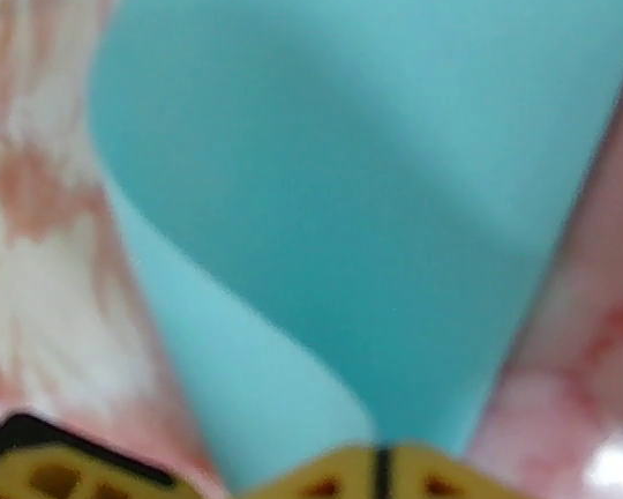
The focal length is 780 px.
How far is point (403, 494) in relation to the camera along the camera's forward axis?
0.082 m

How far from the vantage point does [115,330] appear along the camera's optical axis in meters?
0.223

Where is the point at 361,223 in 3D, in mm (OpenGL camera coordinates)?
(8, 4, -126)

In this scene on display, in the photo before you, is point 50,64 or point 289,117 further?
point 50,64

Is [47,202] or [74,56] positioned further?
[47,202]

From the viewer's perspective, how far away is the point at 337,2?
11.9cm

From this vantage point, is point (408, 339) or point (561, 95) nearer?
point (561, 95)

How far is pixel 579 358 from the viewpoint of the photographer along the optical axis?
0.101 m

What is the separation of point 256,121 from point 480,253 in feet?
0.168

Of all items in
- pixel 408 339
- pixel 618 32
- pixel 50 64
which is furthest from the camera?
pixel 50 64

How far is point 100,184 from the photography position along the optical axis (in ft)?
0.695

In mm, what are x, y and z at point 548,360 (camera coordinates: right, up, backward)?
(33, -17, -106)

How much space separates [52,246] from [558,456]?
7.71 inches

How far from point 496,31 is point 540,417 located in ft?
0.184

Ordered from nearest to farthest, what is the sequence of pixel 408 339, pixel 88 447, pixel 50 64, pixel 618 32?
pixel 618 32, pixel 408 339, pixel 88 447, pixel 50 64

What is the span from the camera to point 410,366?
12.5 cm

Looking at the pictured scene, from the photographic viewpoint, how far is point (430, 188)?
11.3 cm

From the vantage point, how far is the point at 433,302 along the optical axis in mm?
119

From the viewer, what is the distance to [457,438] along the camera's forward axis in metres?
0.122

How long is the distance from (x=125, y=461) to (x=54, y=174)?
0.121m

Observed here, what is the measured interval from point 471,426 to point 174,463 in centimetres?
11.7

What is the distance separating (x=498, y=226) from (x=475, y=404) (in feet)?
0.098

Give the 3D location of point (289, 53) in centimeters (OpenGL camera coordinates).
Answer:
(-0.4, 3.3, -13.0)
